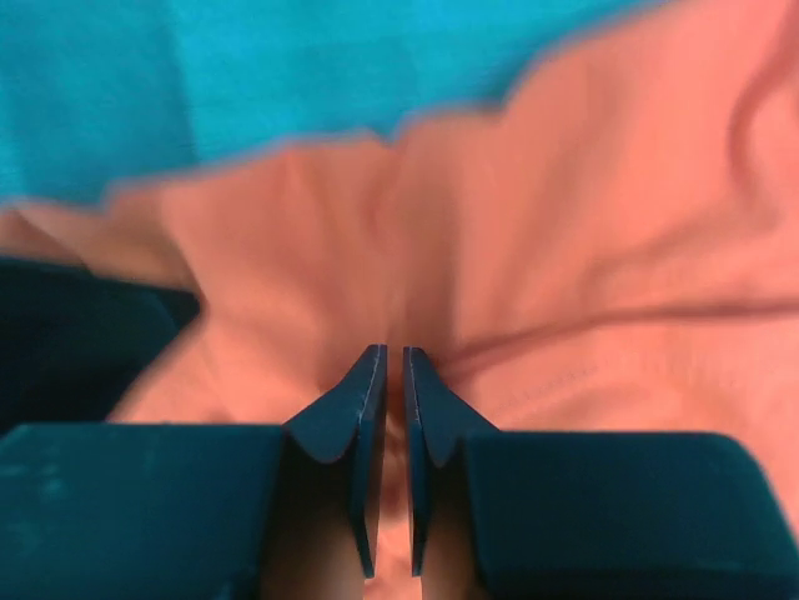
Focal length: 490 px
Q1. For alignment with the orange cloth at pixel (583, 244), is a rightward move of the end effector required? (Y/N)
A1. Y

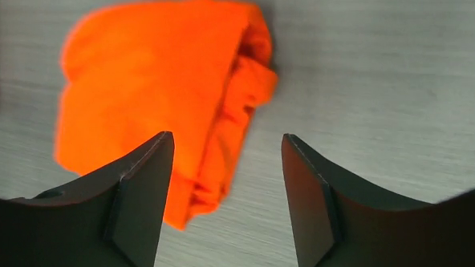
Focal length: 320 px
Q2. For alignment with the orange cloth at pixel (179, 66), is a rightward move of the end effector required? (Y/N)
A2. N

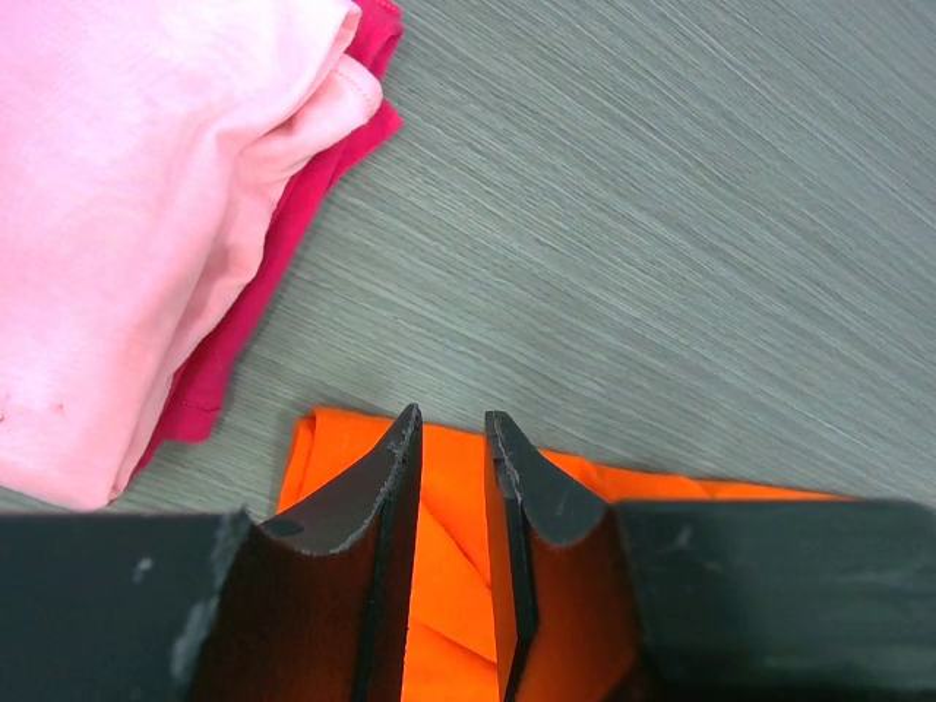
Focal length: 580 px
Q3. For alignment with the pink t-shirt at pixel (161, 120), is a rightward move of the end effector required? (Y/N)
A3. N

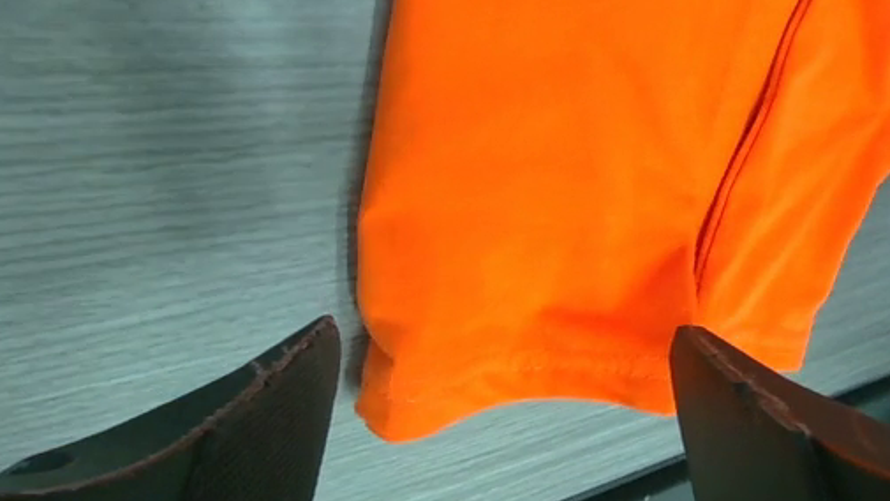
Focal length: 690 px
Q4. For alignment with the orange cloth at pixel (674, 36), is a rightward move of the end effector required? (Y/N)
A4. Y

